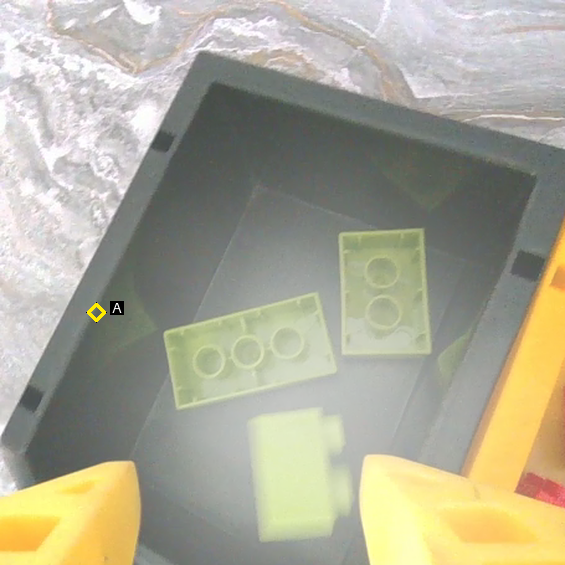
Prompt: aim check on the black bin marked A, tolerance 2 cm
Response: No

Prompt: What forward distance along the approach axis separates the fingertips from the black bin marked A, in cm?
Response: 6.4 cm

